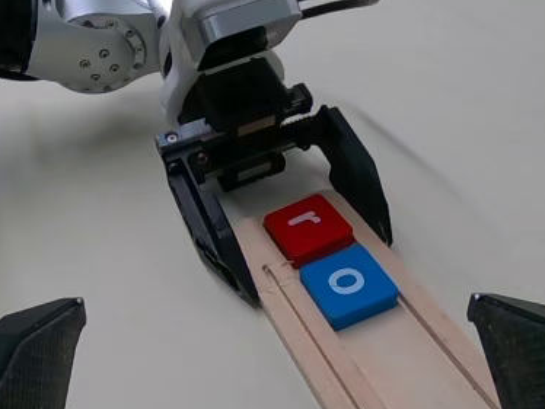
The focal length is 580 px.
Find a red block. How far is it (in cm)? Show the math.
Position in the image: (308, 229)
Opposite edges: (276, 244), (341, 216)
Span in pixels = √((341 − 276)² + (244 − 216)²) = 71 px
Actual span ≈ 3.4 cm
Distance from the camera = focal length × actual span / span in pixels = 580 × 3.4 / 71 = 27.8 cm
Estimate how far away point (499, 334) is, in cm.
9.5
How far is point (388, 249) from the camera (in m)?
0.26
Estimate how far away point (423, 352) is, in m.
0.22
